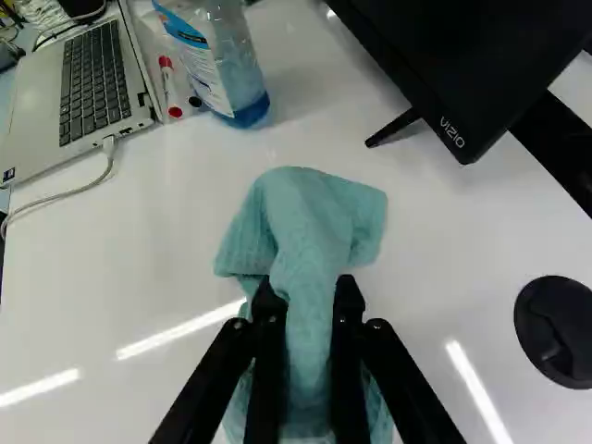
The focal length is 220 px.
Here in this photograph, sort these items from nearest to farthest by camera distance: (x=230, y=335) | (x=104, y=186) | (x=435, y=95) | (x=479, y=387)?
(x=230, y=335), (x=479, y=387), (x=435, y=95), (x=104, y=186)

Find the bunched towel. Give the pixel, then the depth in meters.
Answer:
(311, 222), 0.132 meters

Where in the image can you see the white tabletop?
[166,231]

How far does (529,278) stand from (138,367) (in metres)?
0.357

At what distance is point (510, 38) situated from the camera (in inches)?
4.88

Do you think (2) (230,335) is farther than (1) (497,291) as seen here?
No

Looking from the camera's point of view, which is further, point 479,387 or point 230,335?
point 479,387

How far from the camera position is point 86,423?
0.583 feet

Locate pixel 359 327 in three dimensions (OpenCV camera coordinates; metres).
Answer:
(0.029, 0.052, 0.118)

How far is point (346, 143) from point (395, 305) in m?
0.184

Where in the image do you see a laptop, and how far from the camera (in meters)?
(88, 87), 0.317 meters

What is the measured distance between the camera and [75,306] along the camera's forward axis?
215 millimetres

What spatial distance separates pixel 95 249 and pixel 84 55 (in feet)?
1.192

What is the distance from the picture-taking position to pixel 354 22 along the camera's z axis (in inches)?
10.19

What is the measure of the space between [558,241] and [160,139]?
45.5 centimetres

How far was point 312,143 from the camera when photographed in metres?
0.264

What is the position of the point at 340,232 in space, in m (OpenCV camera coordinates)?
(0.025, 0.001, 0.153)

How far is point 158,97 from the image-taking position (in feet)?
0.958

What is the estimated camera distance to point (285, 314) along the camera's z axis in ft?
0.381

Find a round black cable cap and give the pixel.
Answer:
(557, 331)

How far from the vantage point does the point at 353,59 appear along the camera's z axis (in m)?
0.312

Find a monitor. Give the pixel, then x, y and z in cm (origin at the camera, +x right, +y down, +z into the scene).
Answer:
(462, 55), at (11.4, -12.8, 15.7)
